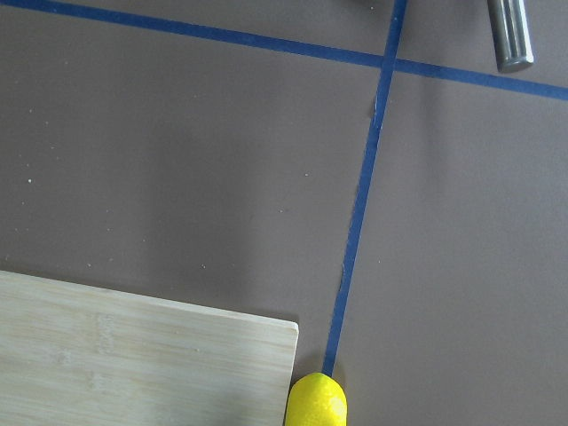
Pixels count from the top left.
**Question:** Estimate the distance that separates the spot at pixel (129, 214) and the spot at pixel (424, 79).
A: 0.530 metres B: 0.283 metres
**Answer:** B

**Question:** how far away is the spot at pixel (213, 37) from the camera in this shot
A: 0.583 metres B: 0.349 metres C: 1.623 metres D: 0.973 metres
**Answer:** B

**Question:** How far away from the viewer does the spot at pixel (282, 93) sit?
A: 0.217 metres B: 0.352 metres
**Answer:** B

**Question:** Q: distance between the spot at pixel (71, 326) and the spot at pixel (282, 93)?
A: 0.403 metres B: 0.279 metres C: 0.844 metres D: 0.584 metres
**Answer:** B

**Question:** I'd like to know the distance between the spot at pixel (345, 352) and the spot at pixel (288, 81).
A: 0.464 metres B: 0.071 metres C: 0.133 metres D: 0.248 metres
**Answer:** D

**Question:** Work out how far the spot at pixel (129, 214) is from the camera's viewpoint.
A: 0.172 metres B: 0.370 metres
**Answer:** B

**Question:** Check whether the distance from the camera to the spot at pixel (71, 326) exceeds 0.3 metres.
A: No B: Yes
**Answer:** B

**Question:** Less than 0.7 metres from the camera: is that where the spot at pixel (345, 352) is?
A: Yes B: No
**Answer:** A

